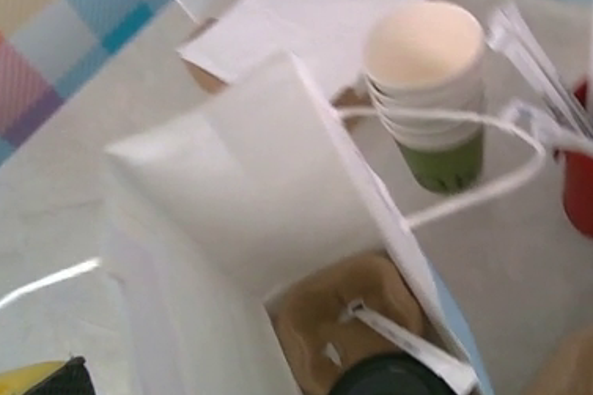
Prompt: Would you need to add to the open paper bag at pixel (206,251)'s x-coordinate to reach the centre's x?
Response: Yes.

Prompt: Would the centre of the photo get closer to the open paper bag at pixel (206,251) if the open paper bag at pixel (206,251) were nudged slightly leftward?
Response: No.

